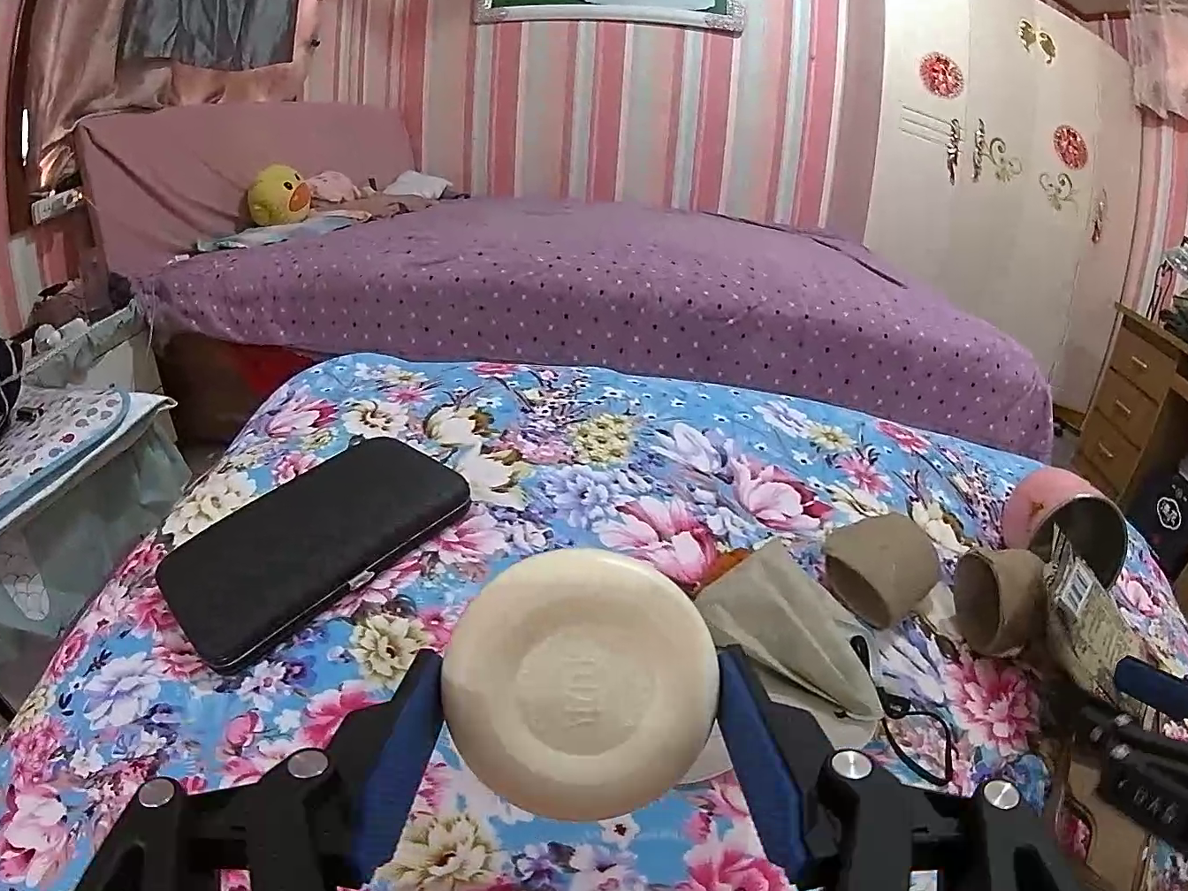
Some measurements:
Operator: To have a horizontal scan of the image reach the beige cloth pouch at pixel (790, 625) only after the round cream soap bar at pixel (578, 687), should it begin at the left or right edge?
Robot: left
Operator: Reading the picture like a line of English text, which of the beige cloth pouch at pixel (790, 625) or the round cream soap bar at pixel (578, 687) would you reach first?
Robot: the round cream soap bar
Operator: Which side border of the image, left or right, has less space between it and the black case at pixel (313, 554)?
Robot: left
